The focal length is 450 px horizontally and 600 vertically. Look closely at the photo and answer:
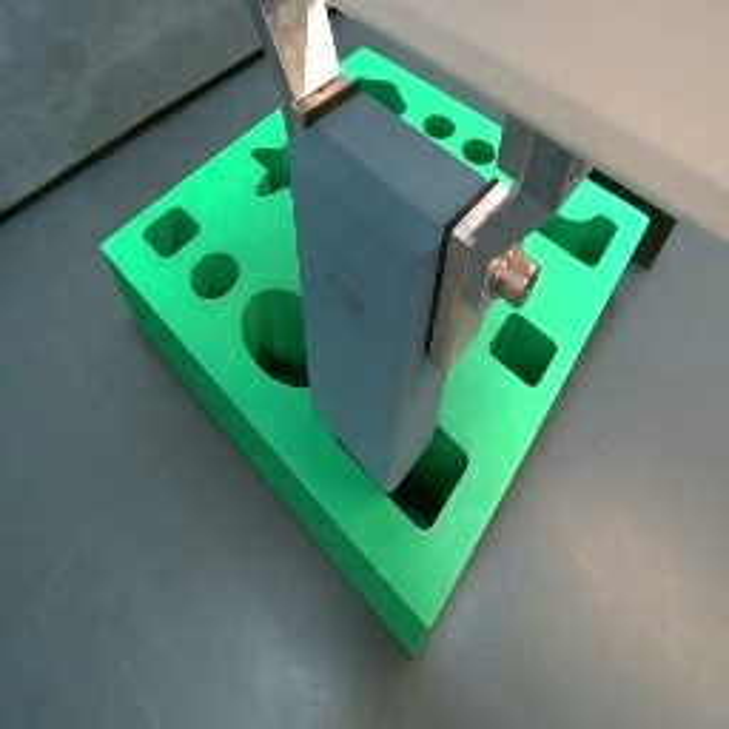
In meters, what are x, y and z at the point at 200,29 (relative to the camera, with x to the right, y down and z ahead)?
(-0.140, -0.228, 0.397)

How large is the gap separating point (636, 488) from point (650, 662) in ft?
0.218

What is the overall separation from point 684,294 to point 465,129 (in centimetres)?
17.3

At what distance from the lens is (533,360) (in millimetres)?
237

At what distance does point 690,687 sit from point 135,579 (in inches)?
10.26

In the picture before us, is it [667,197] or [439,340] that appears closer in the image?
[667,197]

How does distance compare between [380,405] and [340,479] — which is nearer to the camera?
[380,405]

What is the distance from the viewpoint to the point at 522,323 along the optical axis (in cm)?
23.2

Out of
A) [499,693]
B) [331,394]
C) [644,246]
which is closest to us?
[331,394]

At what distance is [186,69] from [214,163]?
0.163 meters

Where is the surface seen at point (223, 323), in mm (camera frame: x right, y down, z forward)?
(-67, -17, 225)

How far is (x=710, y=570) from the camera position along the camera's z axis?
0.221 meters

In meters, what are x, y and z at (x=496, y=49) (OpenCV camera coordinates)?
(0.023, -0.038, 0.071)

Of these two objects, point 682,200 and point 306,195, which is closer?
point 682,200

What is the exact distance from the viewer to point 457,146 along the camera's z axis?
0.959 ft

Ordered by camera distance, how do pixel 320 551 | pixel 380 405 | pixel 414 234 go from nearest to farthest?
pixel 414 234, pixel 380 405, pixel 320 551

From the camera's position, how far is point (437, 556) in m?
0.174

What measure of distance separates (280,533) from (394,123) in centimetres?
16.1

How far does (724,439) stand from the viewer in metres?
0.254

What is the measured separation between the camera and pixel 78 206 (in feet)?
1.110

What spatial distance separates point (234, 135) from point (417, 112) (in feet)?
0.532

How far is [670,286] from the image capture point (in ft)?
1.007

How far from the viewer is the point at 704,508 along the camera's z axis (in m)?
0.236
